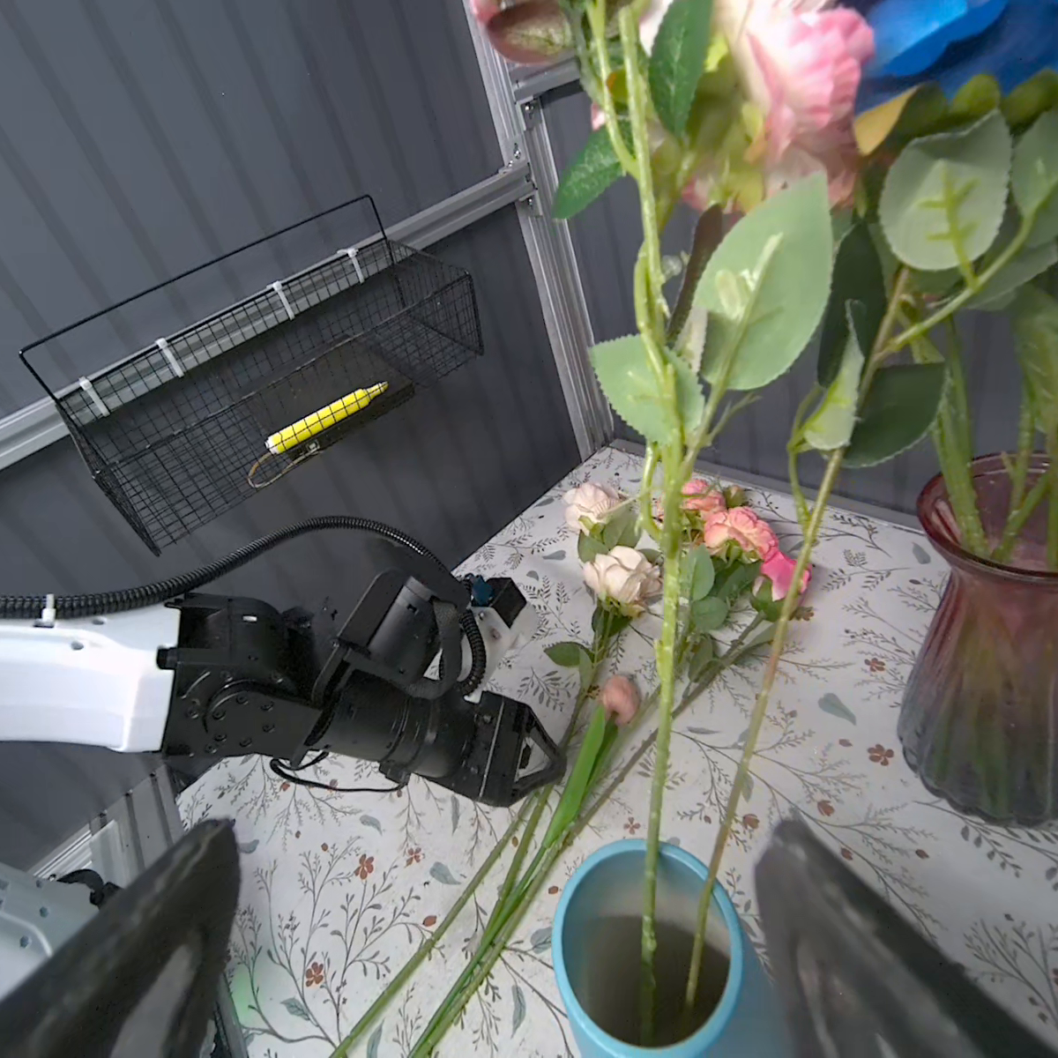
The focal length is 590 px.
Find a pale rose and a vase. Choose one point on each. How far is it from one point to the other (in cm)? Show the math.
Pale rose: pixel (738, 526), depth: about 60.6 cm
Vase: pixel (997, 707), depth: about 33.6 cm
Gap across the image: about 10.1 cm
Depth gap = 60.6 - 33.6 = 27.0 cm
Total distance = sqrt(gap across the image^2 + depth gap^2) = sqrt(10.1^2 + 27.0^2) = 28.8 cm
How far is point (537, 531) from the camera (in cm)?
82.1
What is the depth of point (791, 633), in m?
0.560
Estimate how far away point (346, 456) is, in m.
0.751
